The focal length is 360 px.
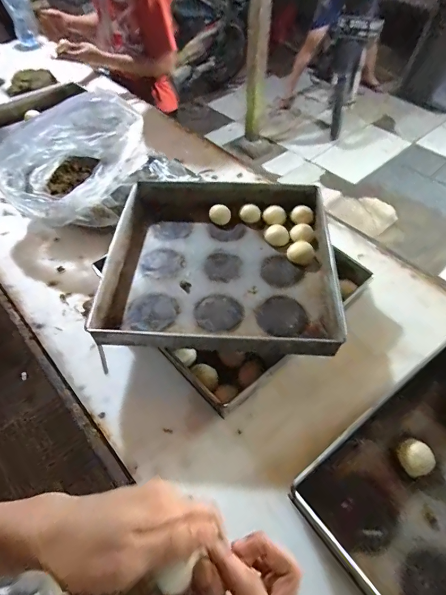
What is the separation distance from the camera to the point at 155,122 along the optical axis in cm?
129.9

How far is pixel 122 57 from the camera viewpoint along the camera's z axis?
133.8 cm

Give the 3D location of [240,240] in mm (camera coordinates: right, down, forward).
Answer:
(38, -122, 765)

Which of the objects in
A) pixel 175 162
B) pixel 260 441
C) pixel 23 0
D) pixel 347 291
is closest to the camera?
pixel 260 441

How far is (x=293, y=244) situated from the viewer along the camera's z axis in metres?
0.735

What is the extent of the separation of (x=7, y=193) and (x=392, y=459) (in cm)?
92.6

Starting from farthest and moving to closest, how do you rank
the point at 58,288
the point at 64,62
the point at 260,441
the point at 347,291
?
the point at 64,62 → the point at 58,288 → the point at 347,291 → the point at 260,441

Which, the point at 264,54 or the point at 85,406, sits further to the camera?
the point at 264,54

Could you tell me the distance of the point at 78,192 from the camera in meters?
0.778

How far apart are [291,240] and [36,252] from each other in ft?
1.939

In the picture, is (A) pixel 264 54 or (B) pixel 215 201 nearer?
(B) pixel 215 201

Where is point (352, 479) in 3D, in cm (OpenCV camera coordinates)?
(19.8, 27.8, 54.8)

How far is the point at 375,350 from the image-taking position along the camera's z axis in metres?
0.640

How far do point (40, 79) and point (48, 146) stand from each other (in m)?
0.597

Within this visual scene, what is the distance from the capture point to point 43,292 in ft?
2.584

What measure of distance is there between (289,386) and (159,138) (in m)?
1.091

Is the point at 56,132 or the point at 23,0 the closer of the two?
the point at 56,132

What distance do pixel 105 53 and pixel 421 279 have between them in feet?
4.281

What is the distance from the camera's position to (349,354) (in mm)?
631

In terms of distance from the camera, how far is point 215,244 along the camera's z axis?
30.10 inches

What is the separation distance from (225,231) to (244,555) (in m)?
0.603

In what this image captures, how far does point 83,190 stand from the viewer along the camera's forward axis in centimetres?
77.9

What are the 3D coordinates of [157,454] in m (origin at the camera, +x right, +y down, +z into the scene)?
(-0.105, 0.253, 0.579)
